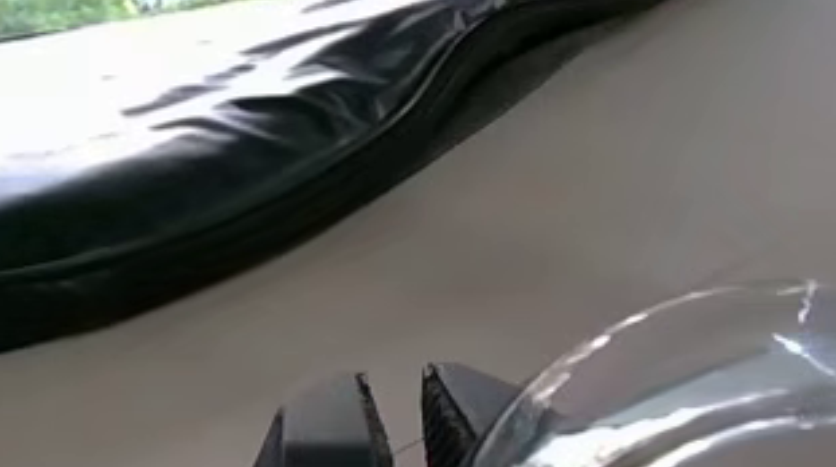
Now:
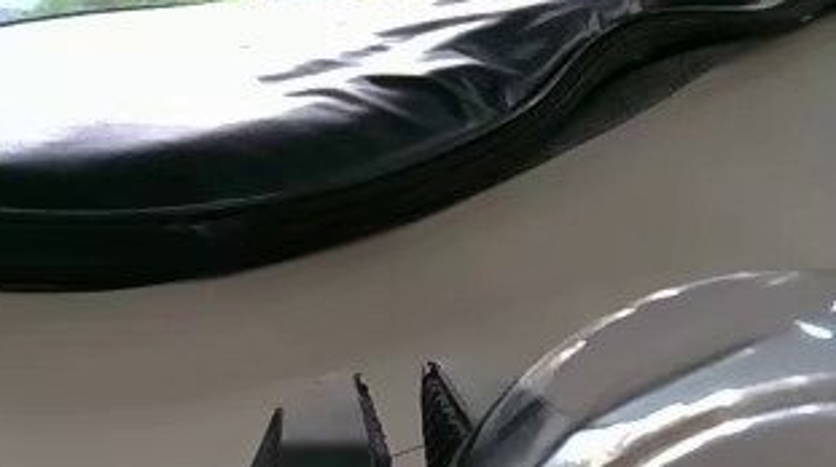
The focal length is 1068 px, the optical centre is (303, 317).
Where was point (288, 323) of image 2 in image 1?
[168, 378]
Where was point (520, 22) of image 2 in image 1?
[384, 28]
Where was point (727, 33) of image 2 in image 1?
[592, 15]
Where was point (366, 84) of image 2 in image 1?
[233, 109]
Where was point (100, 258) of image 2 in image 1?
out of view
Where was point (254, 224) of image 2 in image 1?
[125, 273]
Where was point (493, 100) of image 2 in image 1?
[364, 113]
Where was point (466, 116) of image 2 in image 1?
[338, 133]
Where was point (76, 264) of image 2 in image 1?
out of view
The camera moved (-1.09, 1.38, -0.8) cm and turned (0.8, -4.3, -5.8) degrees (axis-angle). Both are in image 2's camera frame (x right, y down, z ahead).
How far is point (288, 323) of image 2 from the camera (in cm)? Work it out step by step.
Match in image 1: (168, 378)
Lens distortion: small
Without the rotation = (168, 378) rotated by (-0.8, 4.3, 5.8) degrees = (242, 383)
Shift in y = 383 - 323 = 60 px
Pixels from centre = 383 - 317 = 66 px
Depth = (focal length · move down - pixels from centre · move ahead) / shift = (1068 · 1.38 - 66 · (-0.8)) / 60 = (1473.84 - (-52.8)) / 60 = 1526.64 / 60 = 25.4 cm
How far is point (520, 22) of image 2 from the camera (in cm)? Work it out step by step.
Match in image 1: (384, 28)
Lens distortion: small
Without the rotation = (384, 28) rotated by (-0.8, 4.3, 5.8) degrees = (493, 55)
Shift in y = 55 - 22 = 33 px
Pixels from centre = 55 - 317 = -262 px
Depth = (focal length · move down - pixels from centre · move ahead) / shift = (1068 · 1.38 - (-262) · (-0.8)) / 33 = (1473.84 - 209.6) / 33 = 1264.24 / 33 = 38.3 cm
